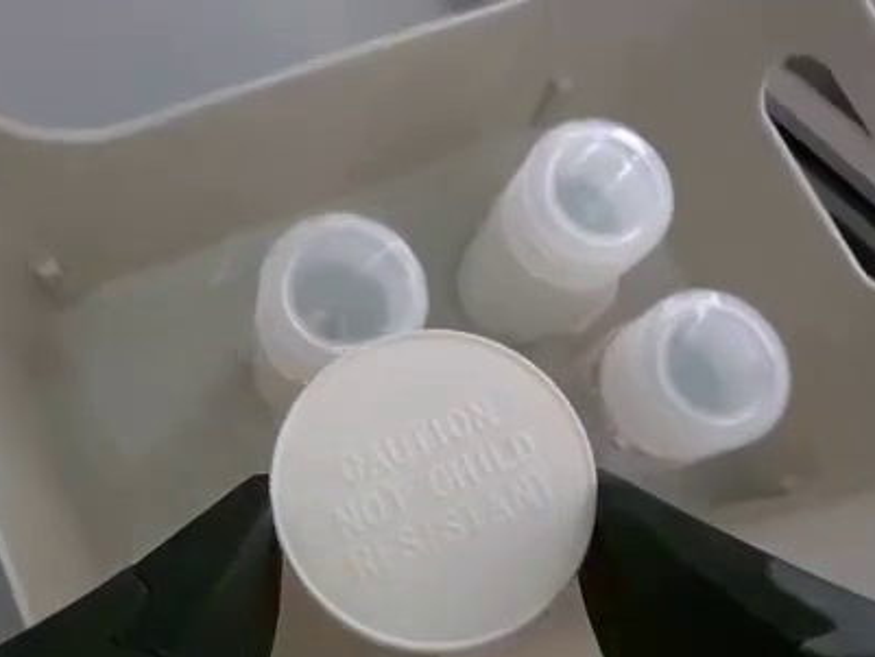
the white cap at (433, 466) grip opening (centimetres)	4
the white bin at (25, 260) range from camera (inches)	6
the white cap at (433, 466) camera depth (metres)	0.09
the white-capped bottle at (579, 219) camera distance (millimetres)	139
